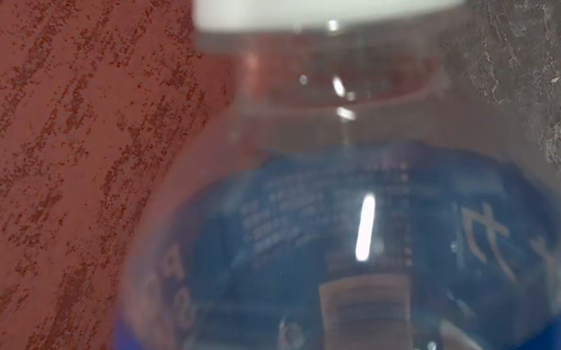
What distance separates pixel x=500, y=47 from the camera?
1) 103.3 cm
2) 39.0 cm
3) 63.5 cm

2

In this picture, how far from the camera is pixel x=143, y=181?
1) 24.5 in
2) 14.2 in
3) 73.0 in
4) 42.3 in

1

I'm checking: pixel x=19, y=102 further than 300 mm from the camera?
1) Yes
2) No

1

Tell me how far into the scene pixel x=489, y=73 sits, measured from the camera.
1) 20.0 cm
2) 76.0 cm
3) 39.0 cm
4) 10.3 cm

3

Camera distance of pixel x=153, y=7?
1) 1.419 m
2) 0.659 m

2

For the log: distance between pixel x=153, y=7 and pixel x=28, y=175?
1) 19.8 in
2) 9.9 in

2

